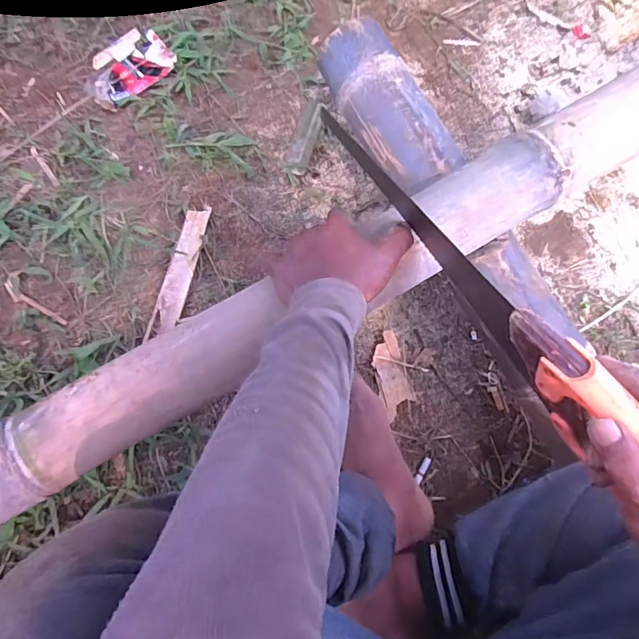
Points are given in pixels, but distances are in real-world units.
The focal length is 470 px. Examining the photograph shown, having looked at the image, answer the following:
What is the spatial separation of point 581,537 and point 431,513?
0.579ft

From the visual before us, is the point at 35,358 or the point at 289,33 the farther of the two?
the point at 289,33

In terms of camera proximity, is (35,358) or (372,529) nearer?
(372,529)

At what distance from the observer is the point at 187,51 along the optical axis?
76.4 cm

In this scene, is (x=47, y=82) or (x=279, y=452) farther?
(x=47, y=82)

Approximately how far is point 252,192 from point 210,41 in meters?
0.292

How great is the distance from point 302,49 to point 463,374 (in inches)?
23.29

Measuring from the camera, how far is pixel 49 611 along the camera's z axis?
23.6 cm

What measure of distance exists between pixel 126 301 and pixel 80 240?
0.364 ft

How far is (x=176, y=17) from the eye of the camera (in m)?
0.806

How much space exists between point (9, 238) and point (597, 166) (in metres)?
0.757

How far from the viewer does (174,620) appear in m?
0.186

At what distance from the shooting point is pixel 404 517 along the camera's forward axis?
0.508 meters

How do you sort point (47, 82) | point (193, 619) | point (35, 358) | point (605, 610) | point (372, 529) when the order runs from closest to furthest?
point (193, 619)
point (605, 610)
point (372, 529)
point (35, 358)
point (47, 82)

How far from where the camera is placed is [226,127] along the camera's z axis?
2.410 ft

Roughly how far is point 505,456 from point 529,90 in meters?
0.607

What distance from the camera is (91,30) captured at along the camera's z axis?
0.791m

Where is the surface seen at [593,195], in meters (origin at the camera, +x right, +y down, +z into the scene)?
(0.430, -0.195, 0.731)

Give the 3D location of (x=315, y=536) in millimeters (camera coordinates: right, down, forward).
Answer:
(-2, 119, 255)

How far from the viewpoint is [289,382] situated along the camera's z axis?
0.997 feet

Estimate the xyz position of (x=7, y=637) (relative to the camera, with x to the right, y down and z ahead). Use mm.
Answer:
(-155, 157, 231)

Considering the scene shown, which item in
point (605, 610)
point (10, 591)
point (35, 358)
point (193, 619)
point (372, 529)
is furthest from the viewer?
point (35, 358)

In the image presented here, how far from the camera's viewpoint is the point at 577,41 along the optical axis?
832mm
